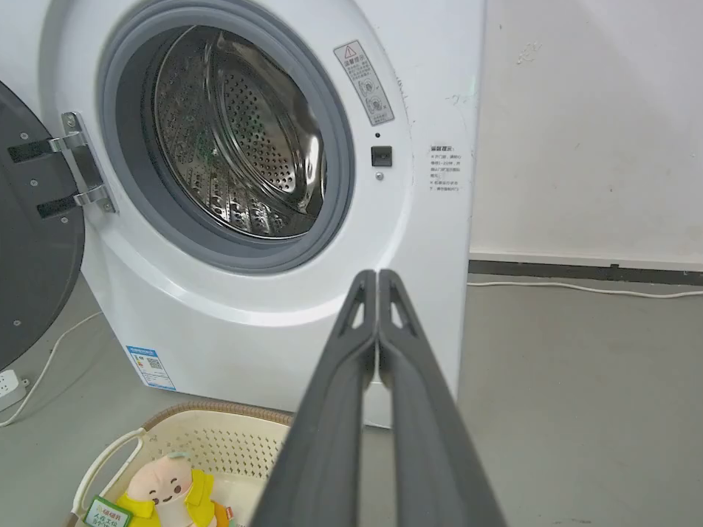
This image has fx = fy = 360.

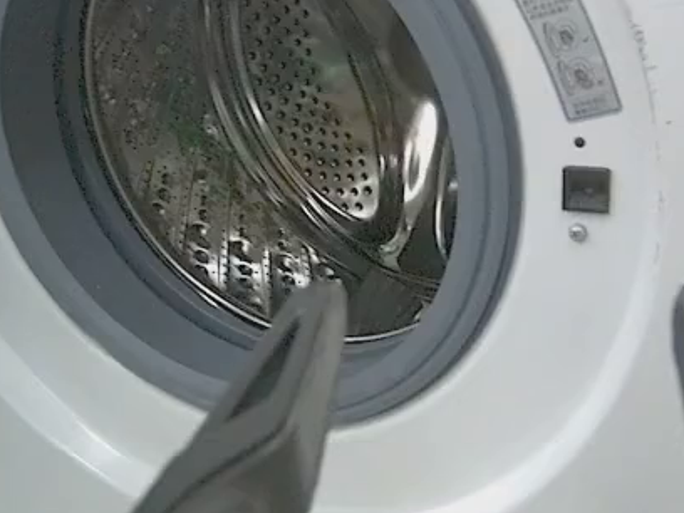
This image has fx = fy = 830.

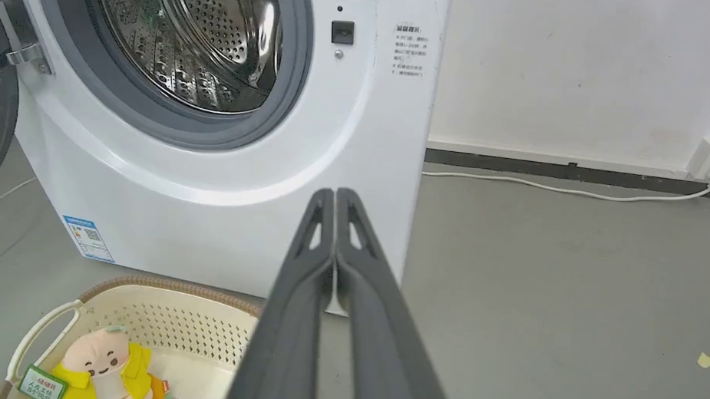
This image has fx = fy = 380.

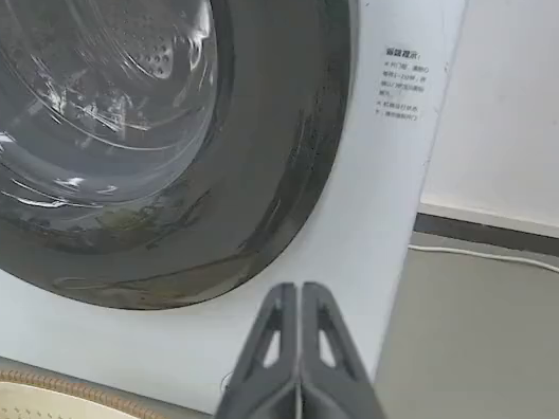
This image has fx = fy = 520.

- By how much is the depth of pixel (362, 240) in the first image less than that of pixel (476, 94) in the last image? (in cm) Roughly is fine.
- 39 cm
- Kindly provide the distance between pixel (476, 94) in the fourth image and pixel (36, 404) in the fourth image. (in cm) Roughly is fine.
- 75 cm
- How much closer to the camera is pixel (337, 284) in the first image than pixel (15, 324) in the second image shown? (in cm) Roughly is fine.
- 10 cm
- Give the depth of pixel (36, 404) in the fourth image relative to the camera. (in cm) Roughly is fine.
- 53 cm
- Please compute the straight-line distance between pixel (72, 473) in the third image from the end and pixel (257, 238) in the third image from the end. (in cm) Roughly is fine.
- 24 cm
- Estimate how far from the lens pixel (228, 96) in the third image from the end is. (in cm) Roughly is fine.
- 72 cm
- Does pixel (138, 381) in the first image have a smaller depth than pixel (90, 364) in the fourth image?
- no
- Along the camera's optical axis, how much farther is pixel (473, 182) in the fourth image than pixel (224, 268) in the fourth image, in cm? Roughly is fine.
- 48 cm
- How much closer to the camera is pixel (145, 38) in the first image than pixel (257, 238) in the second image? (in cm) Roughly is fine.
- 31 cm
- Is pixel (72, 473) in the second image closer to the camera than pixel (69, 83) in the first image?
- no
